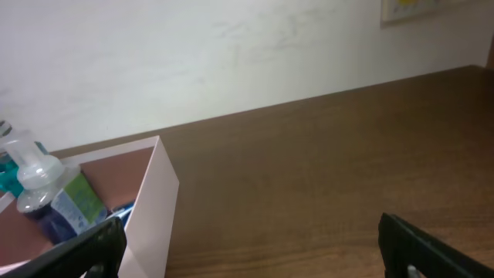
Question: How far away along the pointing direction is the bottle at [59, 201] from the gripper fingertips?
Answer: 15.9 cm

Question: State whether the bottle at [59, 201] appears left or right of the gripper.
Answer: Left

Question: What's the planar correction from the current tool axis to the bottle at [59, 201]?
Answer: 21.8 cm left; 11.7 cm down

